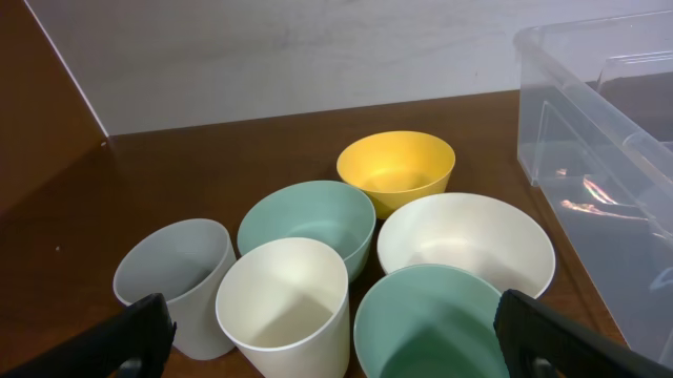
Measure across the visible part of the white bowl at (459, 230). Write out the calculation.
True span: about 11.9 cm
Edges: (382, 226), (553, 254)
Span in the image = sqrt((553 - 382)^2 + (254 - 226)^2) = 173 px
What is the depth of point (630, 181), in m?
0.169
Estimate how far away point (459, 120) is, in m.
0.501
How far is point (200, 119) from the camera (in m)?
0.639
